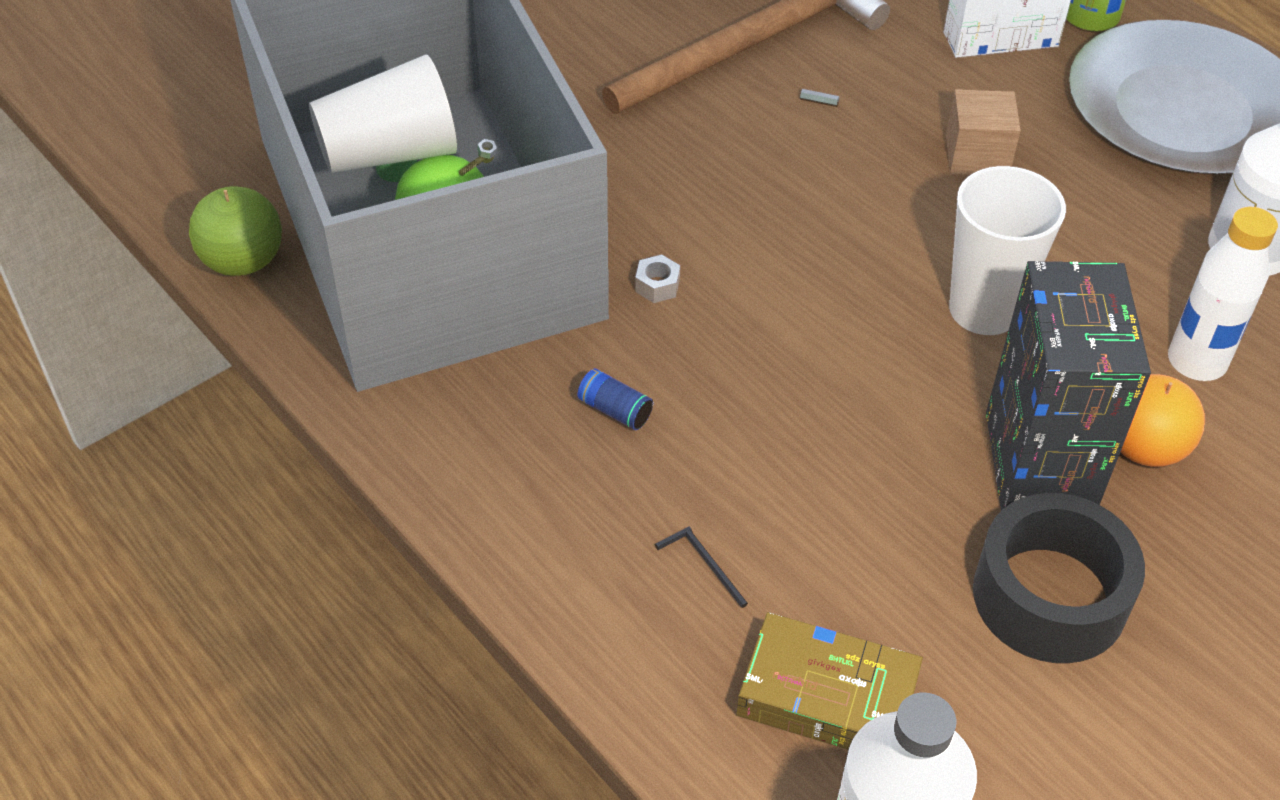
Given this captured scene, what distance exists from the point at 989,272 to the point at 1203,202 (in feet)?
0.89

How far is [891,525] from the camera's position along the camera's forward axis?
111.2 cm

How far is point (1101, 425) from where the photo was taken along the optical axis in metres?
1.03

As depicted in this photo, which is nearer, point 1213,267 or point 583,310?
point 1213,267

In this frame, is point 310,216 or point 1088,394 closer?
point 1088,394

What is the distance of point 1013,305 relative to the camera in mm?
1199

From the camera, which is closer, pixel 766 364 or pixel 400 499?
pixel 400 499

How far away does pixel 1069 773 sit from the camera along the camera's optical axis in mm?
993

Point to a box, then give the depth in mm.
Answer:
(822, 681), 1002 mm

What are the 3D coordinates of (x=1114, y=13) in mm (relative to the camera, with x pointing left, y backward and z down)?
(-430, -1448, -350)

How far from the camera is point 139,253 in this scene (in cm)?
129.1

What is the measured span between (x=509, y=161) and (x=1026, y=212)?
16.89 inches

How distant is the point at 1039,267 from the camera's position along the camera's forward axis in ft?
3.44

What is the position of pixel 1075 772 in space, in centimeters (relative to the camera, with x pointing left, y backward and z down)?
(-27.1, -99.3, 23.1)

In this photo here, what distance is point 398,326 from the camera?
1151 millimetres

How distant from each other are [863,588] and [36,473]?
1.35 metres

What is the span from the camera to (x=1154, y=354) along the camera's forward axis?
121.5 centimetres

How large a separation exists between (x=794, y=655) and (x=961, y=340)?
12.97 inches
